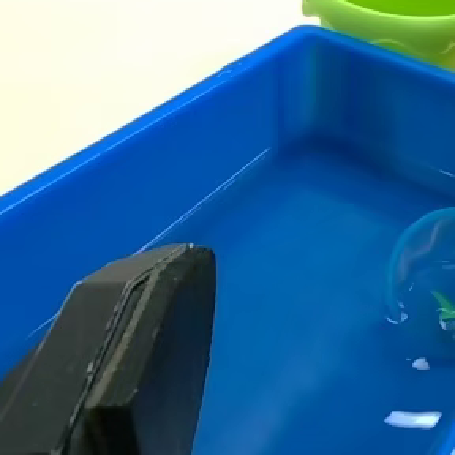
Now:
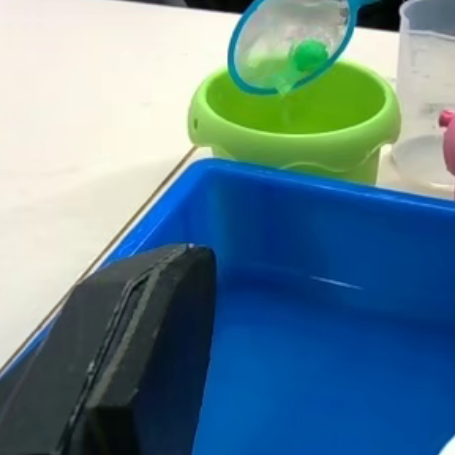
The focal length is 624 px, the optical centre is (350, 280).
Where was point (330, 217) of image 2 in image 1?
[406, 93]
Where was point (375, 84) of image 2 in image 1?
out of view
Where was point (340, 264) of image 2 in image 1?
[407, 140]
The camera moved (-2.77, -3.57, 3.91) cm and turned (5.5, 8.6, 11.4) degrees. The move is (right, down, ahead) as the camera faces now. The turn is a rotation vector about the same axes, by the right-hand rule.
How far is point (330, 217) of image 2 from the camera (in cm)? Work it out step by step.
Match in image 1: (406, 93)
Lens distortion: small
With the camera's turn undone = (406, 93) rotated by (-5.5, -8.6, -11.4) degrees = (281, 158)
Shift in y = 158 - 217 = -59 px
Pixels from centre = 158 - 280 = -122 px
Depth = (focal length * move down - pixels from centre * move ahead) / shift = (624 * (-3.57) - (-122) * 3.91) / (-59) = (-2227.68 - (-477.02)) / (-59) = -1750.66 / (-59) = 29.7 cm
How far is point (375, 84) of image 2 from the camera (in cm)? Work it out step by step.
Match in image 1: out of view, so can't triangulate
Depth ≈ 34.2 cm
